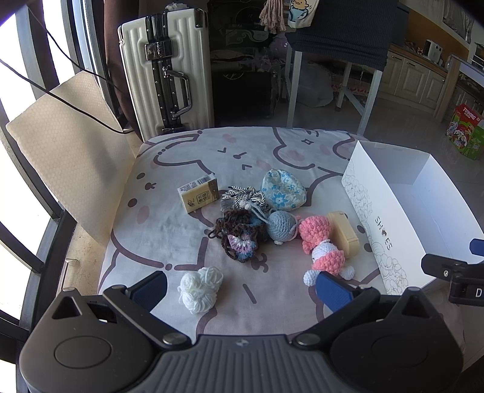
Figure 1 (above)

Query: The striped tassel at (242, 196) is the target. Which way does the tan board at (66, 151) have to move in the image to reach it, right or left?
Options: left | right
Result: right
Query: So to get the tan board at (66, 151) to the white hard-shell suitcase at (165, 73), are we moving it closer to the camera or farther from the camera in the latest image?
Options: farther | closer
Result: farther
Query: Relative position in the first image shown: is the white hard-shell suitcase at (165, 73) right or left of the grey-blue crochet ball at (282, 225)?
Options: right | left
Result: left
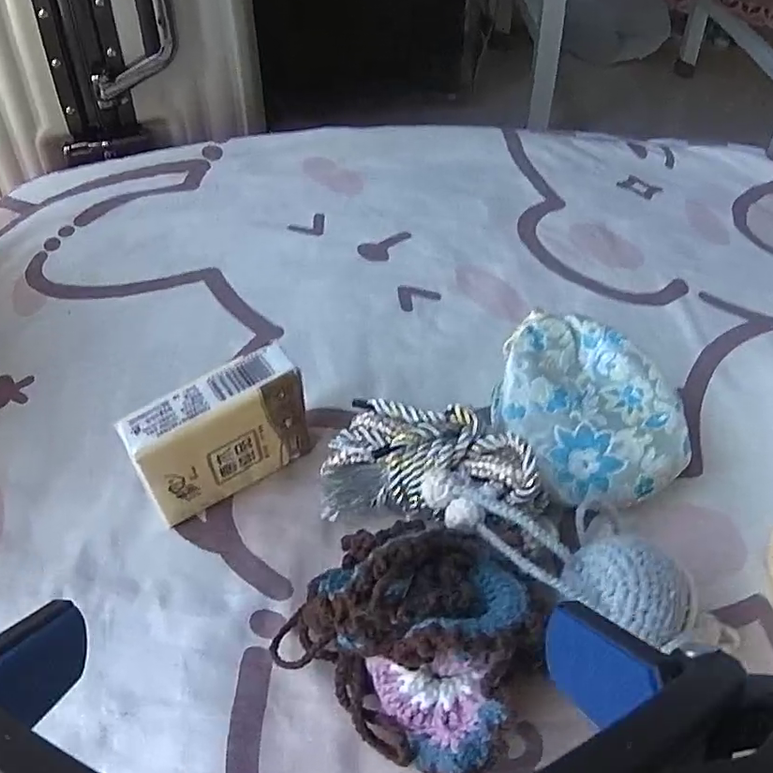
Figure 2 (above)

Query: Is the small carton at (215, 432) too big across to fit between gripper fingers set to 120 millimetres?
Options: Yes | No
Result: No
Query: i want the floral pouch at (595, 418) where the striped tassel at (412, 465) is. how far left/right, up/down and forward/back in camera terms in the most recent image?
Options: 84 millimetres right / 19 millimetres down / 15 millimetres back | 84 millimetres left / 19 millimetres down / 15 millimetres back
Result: 84 millimetres left / 19 millimetres down / 15 millimetres back
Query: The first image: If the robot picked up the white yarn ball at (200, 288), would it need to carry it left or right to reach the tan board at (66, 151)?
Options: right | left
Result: left
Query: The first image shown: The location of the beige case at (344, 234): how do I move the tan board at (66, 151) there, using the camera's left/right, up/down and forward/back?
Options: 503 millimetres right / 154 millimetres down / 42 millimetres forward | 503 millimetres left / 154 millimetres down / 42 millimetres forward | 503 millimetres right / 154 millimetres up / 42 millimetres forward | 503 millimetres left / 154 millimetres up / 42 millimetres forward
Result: 503 millimetres right / 154 millimetres down / 42 millimetres forward
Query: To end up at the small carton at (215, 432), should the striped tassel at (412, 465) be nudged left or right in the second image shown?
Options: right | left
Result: left
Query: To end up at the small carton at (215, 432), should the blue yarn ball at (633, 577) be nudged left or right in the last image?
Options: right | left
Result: left
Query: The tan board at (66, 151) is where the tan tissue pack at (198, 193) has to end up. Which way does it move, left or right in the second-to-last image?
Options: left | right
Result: left
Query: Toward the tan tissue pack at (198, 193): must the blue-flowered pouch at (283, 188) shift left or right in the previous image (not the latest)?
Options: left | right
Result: left
